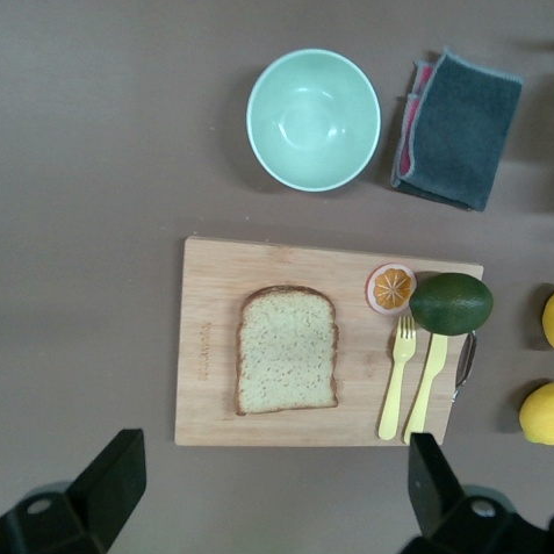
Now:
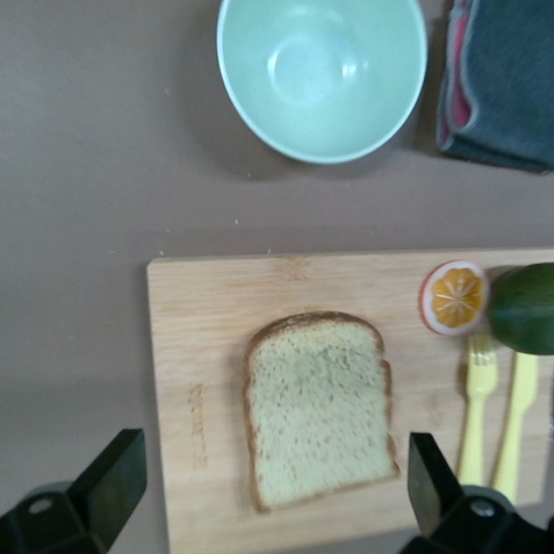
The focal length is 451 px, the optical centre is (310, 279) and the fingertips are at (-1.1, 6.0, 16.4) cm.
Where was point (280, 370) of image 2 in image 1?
[263, 320]
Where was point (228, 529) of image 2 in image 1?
[215, 424]
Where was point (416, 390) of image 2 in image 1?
[357, 349]
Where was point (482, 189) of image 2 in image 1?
[421, 216]
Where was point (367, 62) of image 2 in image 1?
[345, 125]
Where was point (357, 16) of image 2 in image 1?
[341, 96]
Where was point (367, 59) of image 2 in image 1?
[345, 123]
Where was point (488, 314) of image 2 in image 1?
[409, 302]
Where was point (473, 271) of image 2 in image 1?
[405, 272]
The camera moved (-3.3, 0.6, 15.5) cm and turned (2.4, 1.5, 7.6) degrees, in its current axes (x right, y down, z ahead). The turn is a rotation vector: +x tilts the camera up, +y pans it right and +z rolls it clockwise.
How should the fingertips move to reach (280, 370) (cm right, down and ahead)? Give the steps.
Same point in image 1: (263, 320)
Lens distortion: small
With the camera's turn undone = (263, 320) rotated by (-2.4, -1.5, -7.6) degrees = (258, 346)
Shift in y = 346 - 370 = -24 px
Pixels from centre = 346 - 279 = 67 px
Depth = (focal length × move down - pixels from centre × move ahead) / shift = (451 × 0.6 - 67 × 15.5) / (-24) = (270.6 - 1038.5) / (-24) = -767.9 / (-24) = 32.0 cm
Right of the camera = (x - centre x) × depth / focal length = (280 - 310) × 32.0 / 451 = -2.1 cm
Down from the camera = (y - centre y) × depth / focal length = (370 - 279) × 32.0 / 451 = 6.5 cm
Offset = (right, down, depth) - fingertips = (-2.1, 6.5, 32.0) - (-1.1, 6.0, 16.4) = (-1.0, 0.5, 15.6) cm
Between the fingers? no
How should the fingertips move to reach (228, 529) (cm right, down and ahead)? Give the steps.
Same point in image 1: (215, 424)
Lens distortion: small
With the camera's turn undone = (215, 424) rotated by (-2.4, -1.5, -7.6) degrees = (223, 458)
Shift in y = 458 - 529 = -71 px
Pixels from centre = 458 - 279 = 179 px
Depth = (focal length × move down - pixels from centre × move ahead) / shift = (451 × 0.6 - 179 × 15.5) / (-71) = (270.6 - 2774.5) / (-71) = -2503.9 / (-71) = 35.3 cm
Right of the camera ≈ -6.5 cm
Down from the camera ≈ 19.8 cm
Offset = (right, down, depth) - fingertips = (-6.5, 19.8, 35.3) - (-1.1, 6.0, 16.4) = (-5.4, 13.8, 18.9) cm
Between the fingers? no
